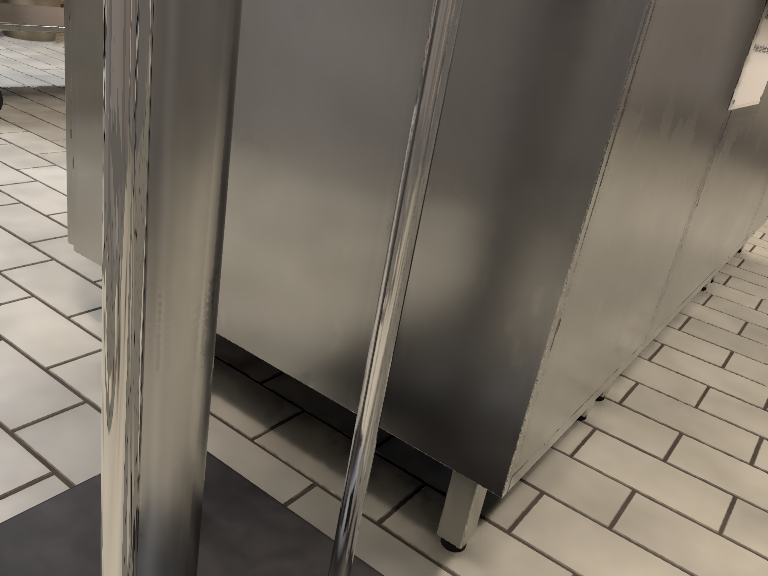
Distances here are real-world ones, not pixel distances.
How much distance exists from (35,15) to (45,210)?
1.07 metres

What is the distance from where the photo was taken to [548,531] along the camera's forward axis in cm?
82.0

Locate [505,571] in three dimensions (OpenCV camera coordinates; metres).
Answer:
(0.130, 0.303, 0.752)

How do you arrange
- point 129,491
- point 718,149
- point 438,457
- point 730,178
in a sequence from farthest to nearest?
point 730,178 > point 718,149 > point 438,457 > point 129,491

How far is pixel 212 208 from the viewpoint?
0.41 metres

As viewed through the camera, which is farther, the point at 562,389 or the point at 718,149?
the point at 718,149

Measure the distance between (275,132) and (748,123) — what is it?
2.395 ft

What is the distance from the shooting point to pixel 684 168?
0.79 meters

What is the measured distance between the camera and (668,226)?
0.84 metres

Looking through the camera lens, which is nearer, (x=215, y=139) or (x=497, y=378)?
(x=215, y=139)

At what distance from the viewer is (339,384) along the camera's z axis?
76.3 cm

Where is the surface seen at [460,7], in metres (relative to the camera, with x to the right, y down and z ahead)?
(0.044, -0.160, 0.401)

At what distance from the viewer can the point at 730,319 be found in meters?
1.53

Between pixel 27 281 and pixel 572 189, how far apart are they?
3.128 ft

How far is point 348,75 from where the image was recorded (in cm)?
65.8

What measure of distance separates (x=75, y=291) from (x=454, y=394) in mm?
755

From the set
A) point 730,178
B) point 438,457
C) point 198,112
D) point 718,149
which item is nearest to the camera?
point 198,112

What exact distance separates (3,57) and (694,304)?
8.922 ft

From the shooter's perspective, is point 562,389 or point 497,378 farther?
point 562,389

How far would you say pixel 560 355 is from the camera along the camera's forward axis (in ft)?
2.14

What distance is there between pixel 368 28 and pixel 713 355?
40.54 inches

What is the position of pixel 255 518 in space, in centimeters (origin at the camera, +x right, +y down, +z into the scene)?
(-12.7, 22.7, 69.2)

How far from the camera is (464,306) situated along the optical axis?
64.4cm
